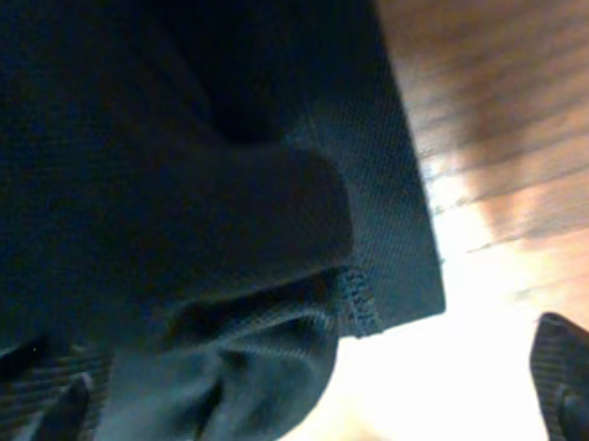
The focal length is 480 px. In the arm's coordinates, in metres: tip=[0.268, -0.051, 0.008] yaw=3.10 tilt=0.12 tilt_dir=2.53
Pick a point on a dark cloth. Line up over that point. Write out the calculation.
Dark cloth: pixel (243, 248)
Where the gripper would land: (316, 309)
Error right in the image ≈ -0.014 m
Error up in the image ≈ 0.022 m
Image right, in the arm's axes = (cos(yaw), sin(yaw)) = (cos(3.10), sin(3.10)) = (-0.999, 0.042)
Image up, in the arm's axes = (-sin(yaw), cos(yaw)) = (-0.042, -0.999)
Move = error right × image right + error up × image up = -0.014 × (-0.999, 0.042) + 0.022 × (-0.042, -0.999) = (0.013, -0.023) m
Goal = tip + move = (0.268, -0.051) + (0.013, -0.023) = (0.281, -0.074) m
Distance to move = √(0.013² + (-0.023)²) = 0.026 m
Lined up before moving (within 0.02 m)? 0.026 ≥ 0.02, so no
